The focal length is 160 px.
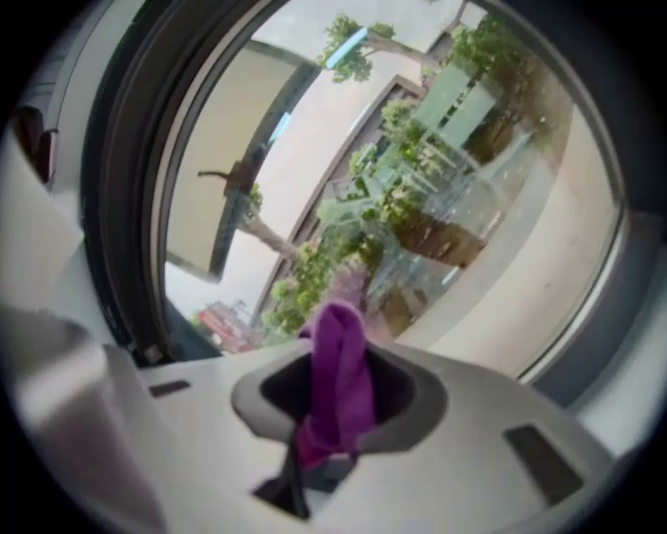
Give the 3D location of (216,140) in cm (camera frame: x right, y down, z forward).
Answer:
(-34.6, -35.7, 31.9)

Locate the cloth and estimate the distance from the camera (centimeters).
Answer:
[339,370], 8.1 centimeters

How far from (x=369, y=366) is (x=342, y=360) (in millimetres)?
20

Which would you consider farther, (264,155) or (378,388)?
(264,155)

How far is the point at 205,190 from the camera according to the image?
0.386 m

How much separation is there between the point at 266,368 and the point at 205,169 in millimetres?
575

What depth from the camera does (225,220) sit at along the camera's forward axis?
0.448 meters

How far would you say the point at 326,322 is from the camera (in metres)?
0.089

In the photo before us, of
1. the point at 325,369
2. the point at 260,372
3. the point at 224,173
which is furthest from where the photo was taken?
the point at 224,173

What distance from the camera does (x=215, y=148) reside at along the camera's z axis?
33.1 centimetres

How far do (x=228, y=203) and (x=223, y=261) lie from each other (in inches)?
8.90

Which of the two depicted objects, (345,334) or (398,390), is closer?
(398,390)

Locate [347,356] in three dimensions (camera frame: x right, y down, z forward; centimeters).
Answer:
(0.7, 5.4, 8.4)

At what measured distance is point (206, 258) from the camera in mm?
500

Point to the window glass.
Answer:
(439, 198)

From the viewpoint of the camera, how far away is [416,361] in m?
0.065

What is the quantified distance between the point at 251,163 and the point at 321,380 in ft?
1.696

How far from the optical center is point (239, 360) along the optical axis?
0.065 meters

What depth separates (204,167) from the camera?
0.352 metres
